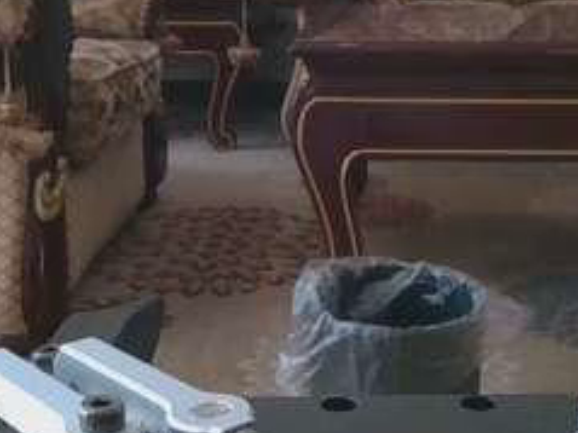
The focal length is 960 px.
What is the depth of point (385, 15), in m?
2.125
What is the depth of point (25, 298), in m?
1.490
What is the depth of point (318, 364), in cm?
107.9
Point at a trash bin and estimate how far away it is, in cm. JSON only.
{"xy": [342, 342], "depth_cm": 106.3}
